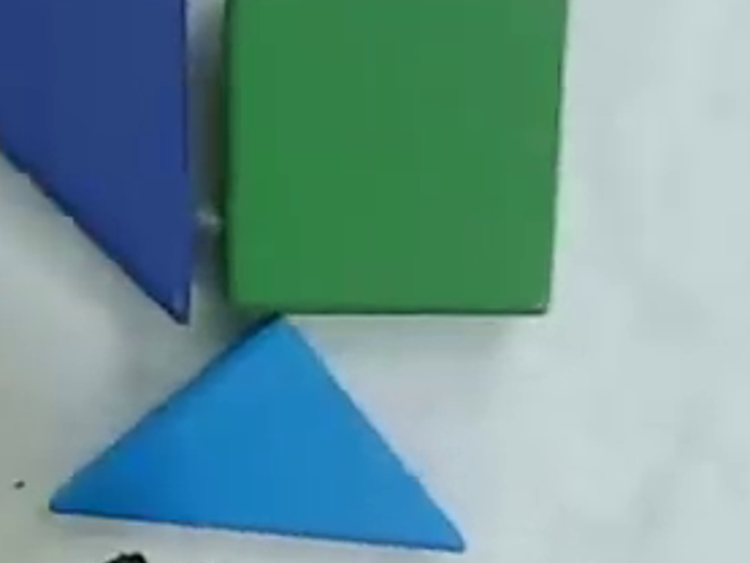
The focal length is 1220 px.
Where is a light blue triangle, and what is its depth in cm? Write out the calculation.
Position in the image: (258, 464)
Edges: (257, 531), (278, 321)
Apparent span = sqrt((278 - 257)**2 + (531 - 321)**2) = 211 px
True span ~ 2.4 cm
Distance from the camera = focal length * true span / apparent span = 1220 * 2.4 / 211 = 13.9 cm
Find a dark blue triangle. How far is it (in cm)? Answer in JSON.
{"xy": [17, 28], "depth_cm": 13.1}
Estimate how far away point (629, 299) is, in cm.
14.0
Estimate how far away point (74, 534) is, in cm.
14.9
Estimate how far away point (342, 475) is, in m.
0.14
